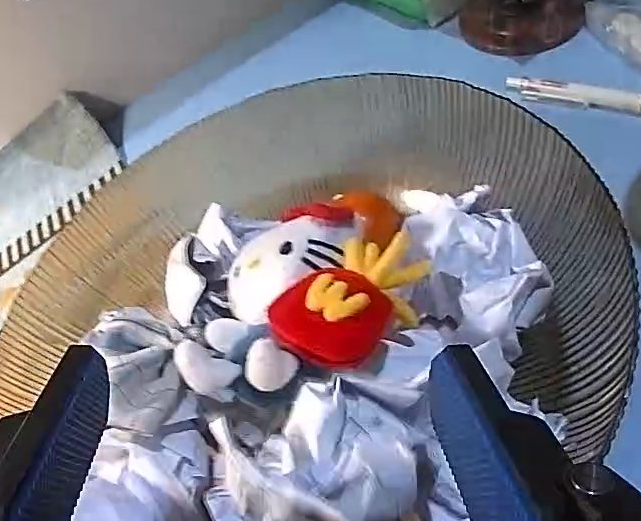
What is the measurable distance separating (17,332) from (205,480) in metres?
0.126

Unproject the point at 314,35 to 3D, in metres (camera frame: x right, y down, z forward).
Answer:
(-0.003, -0.183, 0.480)

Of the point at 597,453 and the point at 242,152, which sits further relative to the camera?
the point at 242,152

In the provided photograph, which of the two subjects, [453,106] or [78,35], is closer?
[453,106]

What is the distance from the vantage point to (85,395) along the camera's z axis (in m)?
0.103

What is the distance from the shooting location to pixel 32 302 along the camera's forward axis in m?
0.283

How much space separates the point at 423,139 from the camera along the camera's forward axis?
295mm

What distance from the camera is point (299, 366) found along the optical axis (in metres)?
0.200

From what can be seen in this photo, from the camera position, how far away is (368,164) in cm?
31.7

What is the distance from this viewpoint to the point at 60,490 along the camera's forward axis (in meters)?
0.087

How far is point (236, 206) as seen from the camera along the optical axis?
13.05 inches

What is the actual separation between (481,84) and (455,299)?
207 mm

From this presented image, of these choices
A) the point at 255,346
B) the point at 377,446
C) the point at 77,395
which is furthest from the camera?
the point at 255,346

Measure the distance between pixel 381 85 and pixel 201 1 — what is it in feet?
0.876

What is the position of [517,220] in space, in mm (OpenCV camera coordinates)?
(83, -15, 250)

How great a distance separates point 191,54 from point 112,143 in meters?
0.109

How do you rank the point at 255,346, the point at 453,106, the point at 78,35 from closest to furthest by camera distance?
the point at 255,346
the point at 453,106
the point at 78,35

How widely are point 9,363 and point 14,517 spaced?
21.9cm

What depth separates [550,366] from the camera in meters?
0.211

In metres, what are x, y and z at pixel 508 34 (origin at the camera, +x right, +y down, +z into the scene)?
(0.129, -0.148, 0.380)

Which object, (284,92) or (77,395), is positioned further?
(284,92)

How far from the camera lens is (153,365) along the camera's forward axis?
22.9cm
